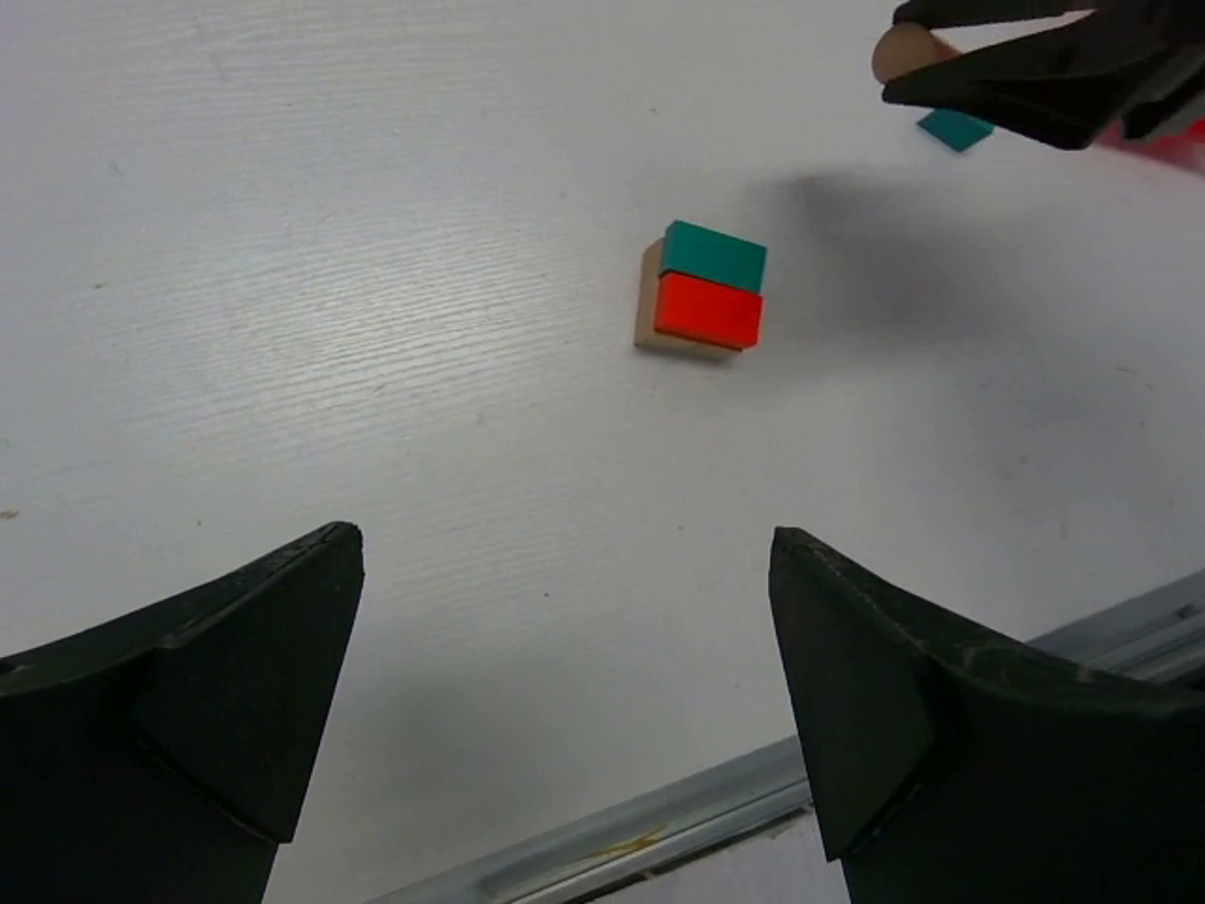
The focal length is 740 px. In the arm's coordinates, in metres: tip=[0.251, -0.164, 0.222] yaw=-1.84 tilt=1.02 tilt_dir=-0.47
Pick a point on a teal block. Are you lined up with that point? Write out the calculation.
Teal block: pixel (701, 253)
Going straight down, the gripper lands at: (441, 535)
Offset right in the image ≈ 0.113 m
Offset up in the image ≈ 0.135 m
Image right, in the arm's axes = (cos(yaw), sin(yaw)) = (cos(-1.84), sin(-1.84)) = (-0.266, -0.964)
Image up, in the arm's axes = (-sin(yaw), cos(yaw)) = (0.964, -0.266)
Move = offset right * image right + offset up * image up = 0.113 * (-0.266, -0.964) + 0.135 * (0.964, -0.266) = (0.100, -0.145) m
Goal = tip + move = (0.251, -0.164) + (0.100, -0.145) = (0.351, -0.309) m
Distance to move = sqrt(0.100^2 + (-0.145)^2) = 0.176 m
Lined up (within 0.02 m)? 0.176 >= 0.02, so no
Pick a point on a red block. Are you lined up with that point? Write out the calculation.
Red block: pixel (697, 309)
Going straight down, the gripper lands at: (441, 535)
Offset right in the image ≈ 0.112 m
Offset up in the image ≈ 0.108 m
Image right, in the arm's axes = (cos(yaw), sin(yaw)) = (cos(-1.84), sin(-1.84)) = (-0.266, -0.964)
Image up, in the arm's axes = (-sin(yaw), cos(yaw)) = (0.964, -0.266)
Move = offset right * image right + offset up * image up = 0.112 * (-0.266, -0.964) + 0.108 * (0.964, -0.266) = (0.074, -0.137) m
Goal = tip + move = (0.251, -0.164) + (0.074, -0.137) = (0.325, -0.301) m
Distance to move = sqrt(0.074^2 + (-0.137)^2) = 0.156 m
Lined up (within 0.02 m)? 0.156 >= 0.02, so no
